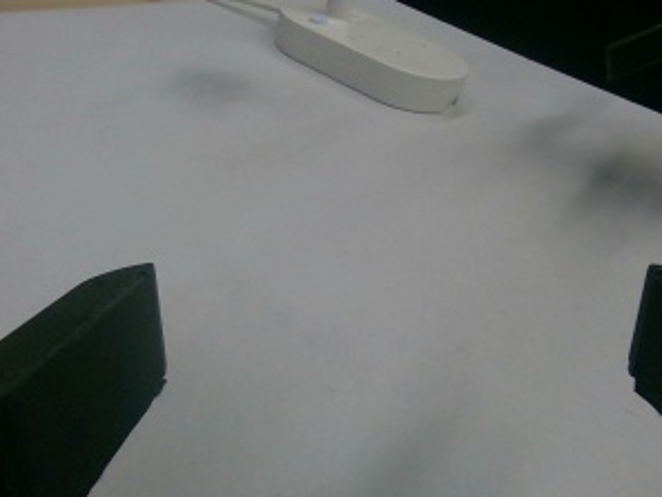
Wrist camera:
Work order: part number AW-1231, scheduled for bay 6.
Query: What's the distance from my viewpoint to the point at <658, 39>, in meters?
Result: Roughly 0.325 metres.
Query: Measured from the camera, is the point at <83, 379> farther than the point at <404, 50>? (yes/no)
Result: No.
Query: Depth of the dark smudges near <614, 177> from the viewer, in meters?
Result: I'd say 0.364 metres.
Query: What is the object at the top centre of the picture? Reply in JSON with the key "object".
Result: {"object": "white base with rounded ends"}
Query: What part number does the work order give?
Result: The work order gives part number AW-1231.
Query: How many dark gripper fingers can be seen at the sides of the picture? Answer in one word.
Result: Two
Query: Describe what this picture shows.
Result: Two dark gripper fingers reach in from the sides over a pale tabletop, with a white, rounded base standing near the far edge.
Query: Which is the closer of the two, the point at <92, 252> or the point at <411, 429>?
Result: The point at <411, 429> is closer.
